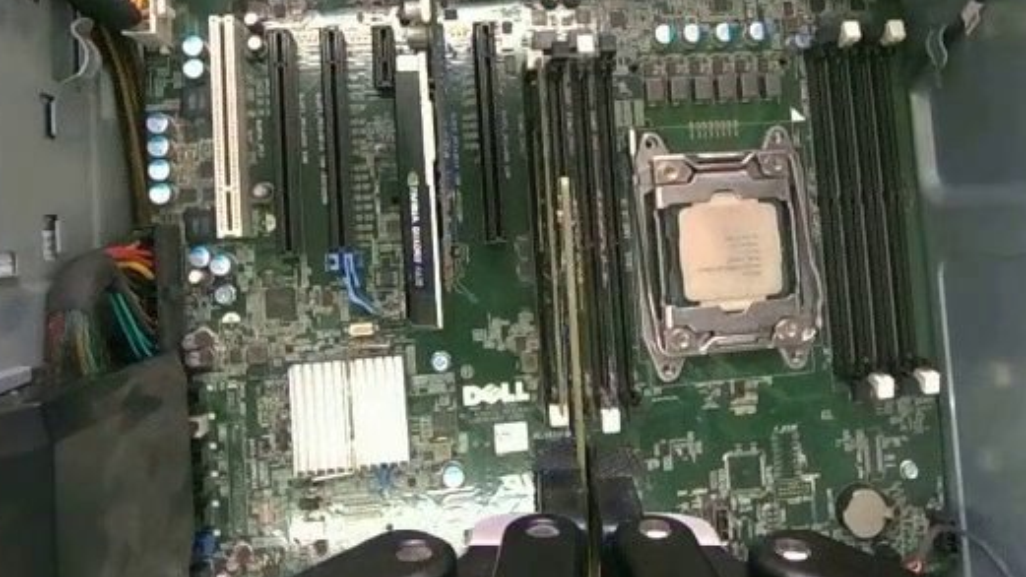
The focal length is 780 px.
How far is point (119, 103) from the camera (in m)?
0.299
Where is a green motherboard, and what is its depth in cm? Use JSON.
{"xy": [574, 40], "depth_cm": 32.6}
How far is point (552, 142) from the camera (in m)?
0.322
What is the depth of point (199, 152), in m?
0.306
